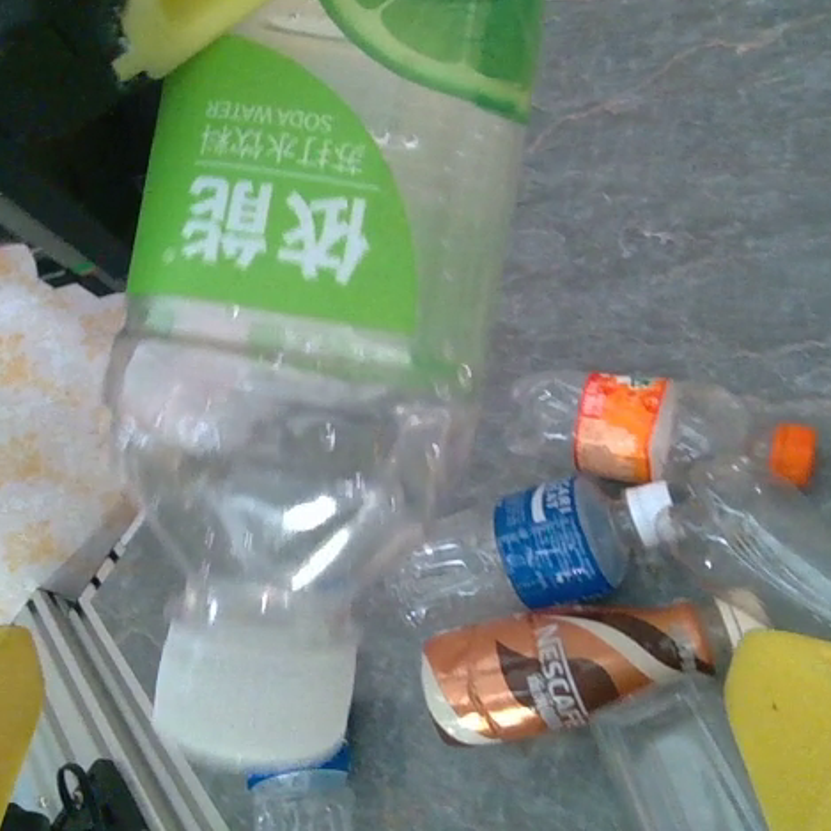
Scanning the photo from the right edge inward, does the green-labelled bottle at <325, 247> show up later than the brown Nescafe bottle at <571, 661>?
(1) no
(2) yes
(2)

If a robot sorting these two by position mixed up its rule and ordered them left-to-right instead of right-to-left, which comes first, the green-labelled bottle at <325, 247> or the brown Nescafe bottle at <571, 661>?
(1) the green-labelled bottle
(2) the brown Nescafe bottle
(1)

